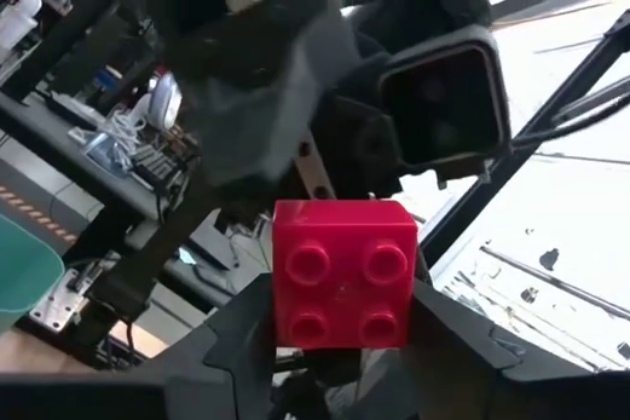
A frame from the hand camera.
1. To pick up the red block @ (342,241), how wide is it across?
31 millimeters.
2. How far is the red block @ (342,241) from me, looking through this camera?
88 millimeters.
